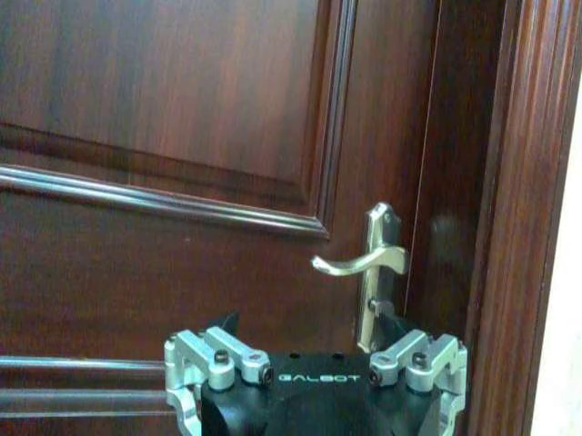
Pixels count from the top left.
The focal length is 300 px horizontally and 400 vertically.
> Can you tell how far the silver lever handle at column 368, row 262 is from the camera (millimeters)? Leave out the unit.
320
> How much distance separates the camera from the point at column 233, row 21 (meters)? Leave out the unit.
0.319
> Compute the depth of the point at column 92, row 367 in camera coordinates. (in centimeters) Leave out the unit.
30.0
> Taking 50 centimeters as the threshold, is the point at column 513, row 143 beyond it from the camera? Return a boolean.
False
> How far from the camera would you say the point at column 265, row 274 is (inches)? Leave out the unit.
13.4
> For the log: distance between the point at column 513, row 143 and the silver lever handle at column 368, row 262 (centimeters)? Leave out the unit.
16.2
